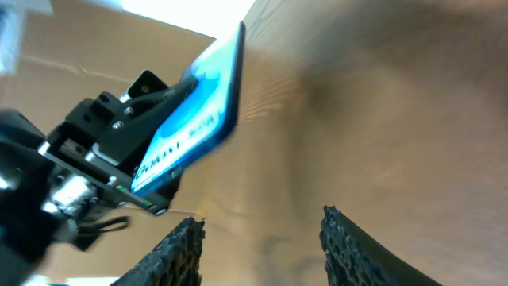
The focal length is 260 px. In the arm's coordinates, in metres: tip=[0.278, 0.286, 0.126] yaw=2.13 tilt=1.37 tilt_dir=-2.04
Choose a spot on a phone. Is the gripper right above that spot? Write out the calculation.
Phone: at (196, 128)
Going straight down, the gripper lands at: (489, 258)
Offset right in the picture ≈ -0.014 m
Offset up in the picture ≈ 0.051 m
Picture right, in the arm's axes = (cos(yaw), sin(yaw)) = (cos(2.13), sin(2.13)) = (-0.531, 0.848)
Picture up, in the arm's axes = (-sin(yaw), cos(yaw)) = (-0.848, -0.531)
Move = offset right * picture right + offset up * picture up = -0.014 * (-0.531, 0.848) + 0.051 * (-0.848, -0.531) = (-0.036, -0.039) m
Target = tip + move = (0.278, 0.286) + (-0.036, -0.039) = (0.242, 0.247) m
Length of the move = sqrt((-0.036)^2 + (-0.039)^2) = 0.053 m
Lined up (within 0.02 m)? 0.053 >= 0.02, so no
